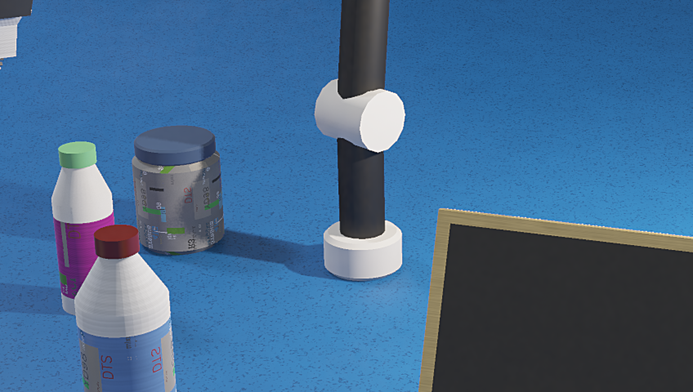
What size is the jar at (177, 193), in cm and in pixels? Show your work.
Physical span: about 12.1 cm
Endpoints: (173, 125), (181, 254)
Span in pixels = sqrt((181 - 173)^2 + (254 - 125)^2) = 129 px
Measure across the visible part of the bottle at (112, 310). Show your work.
Physical span: about 6.3 cm
Endpoints: (76, 313), (169, 306)
Span in pixels = sqrt((169 - 76)^2 + (313 - 306)^2) = 93 px
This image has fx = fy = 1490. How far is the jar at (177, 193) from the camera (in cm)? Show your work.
Distance from the camera = focal length * physical span / span in pixels = 1490 * 12.1 / 129 = 139.8 cm
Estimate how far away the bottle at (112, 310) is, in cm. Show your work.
Distance from the camera = focal length * physical span / span in pixels = 1490 * 6.3 / 93 = 100.9 cm
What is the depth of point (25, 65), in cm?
196.5
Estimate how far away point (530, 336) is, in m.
0.935
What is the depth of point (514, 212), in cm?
143.8
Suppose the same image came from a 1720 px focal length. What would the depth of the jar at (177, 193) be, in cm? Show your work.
Distance from the camera = focal length * physical span / span in pixels = 1720 * 12.1 / 129 = 161.3 cm
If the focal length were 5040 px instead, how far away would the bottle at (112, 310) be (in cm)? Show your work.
Distance from the camera = focal length * physical span / span in pixels = 5040 * 6.3 / 93 = 341.4 cm
